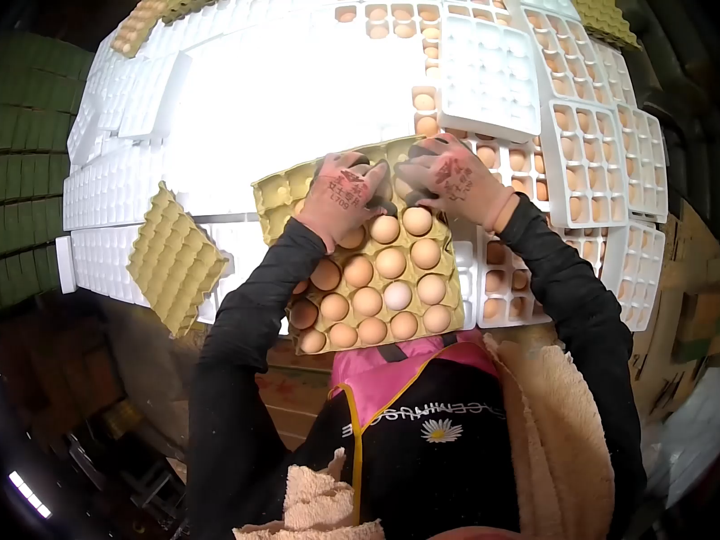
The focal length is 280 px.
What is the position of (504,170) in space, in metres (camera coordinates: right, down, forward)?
(0.277, -0.187, 0.449)

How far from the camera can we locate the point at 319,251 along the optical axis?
307 mm

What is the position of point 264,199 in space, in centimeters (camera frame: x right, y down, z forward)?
(-15.2, -11.1, 41.2)

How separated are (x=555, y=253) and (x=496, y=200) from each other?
92 millimetres

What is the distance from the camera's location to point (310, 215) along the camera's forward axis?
300 mm

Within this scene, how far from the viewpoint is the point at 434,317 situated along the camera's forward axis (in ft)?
1.268

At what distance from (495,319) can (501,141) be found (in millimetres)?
364

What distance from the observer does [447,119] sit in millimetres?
419

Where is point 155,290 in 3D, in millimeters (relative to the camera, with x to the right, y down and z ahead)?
(-540, 58, 583)

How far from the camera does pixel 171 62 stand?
16.59 inches

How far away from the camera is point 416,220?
0.369m

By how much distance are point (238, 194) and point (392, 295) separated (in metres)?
0.382

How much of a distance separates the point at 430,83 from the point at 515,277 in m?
0.417

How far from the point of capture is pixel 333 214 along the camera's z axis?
11.62 inches

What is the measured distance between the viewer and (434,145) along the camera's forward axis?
299 mm

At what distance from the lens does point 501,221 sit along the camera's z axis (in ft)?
0.889
